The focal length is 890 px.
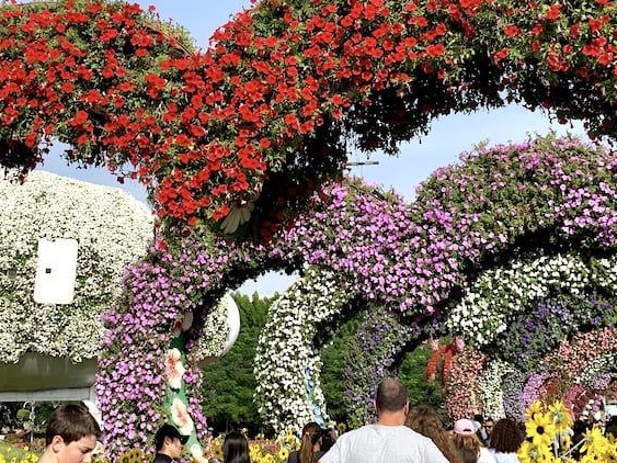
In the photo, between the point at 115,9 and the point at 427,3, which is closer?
the point at 427,3

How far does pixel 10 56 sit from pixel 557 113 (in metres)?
3.40

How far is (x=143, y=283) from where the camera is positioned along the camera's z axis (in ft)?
29.5

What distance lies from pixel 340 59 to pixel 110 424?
5217 millimetres

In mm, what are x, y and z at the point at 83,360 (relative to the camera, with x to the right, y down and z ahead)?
(-5114, 2915, 20563)

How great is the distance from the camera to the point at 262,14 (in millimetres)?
5235

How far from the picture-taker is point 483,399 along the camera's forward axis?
82.2 ft

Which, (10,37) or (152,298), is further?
(152,298)

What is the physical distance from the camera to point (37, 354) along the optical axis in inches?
790

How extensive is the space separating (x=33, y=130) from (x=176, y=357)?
123 inches

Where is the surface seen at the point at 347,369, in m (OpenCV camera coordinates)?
(0.74, 2.57, 17.01)

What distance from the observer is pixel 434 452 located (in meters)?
4.14

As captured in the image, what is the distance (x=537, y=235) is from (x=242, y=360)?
2499 cm

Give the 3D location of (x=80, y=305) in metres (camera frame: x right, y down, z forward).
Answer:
(-5.03, 1.62, 19.84)

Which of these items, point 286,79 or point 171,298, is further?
point 171,298

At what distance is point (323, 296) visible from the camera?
13.7 m

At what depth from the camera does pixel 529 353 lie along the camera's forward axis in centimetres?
1972

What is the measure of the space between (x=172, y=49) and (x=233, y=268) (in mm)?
3513

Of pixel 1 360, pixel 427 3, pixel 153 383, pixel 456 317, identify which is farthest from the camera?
pixel 1 360

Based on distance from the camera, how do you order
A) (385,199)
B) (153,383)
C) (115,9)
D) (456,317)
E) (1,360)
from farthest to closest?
(1,360), (456,317), (385,199), (153,383), (115,9)

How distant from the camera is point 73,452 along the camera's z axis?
3.24m

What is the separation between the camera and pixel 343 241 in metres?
13.2

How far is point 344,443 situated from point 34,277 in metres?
16.2
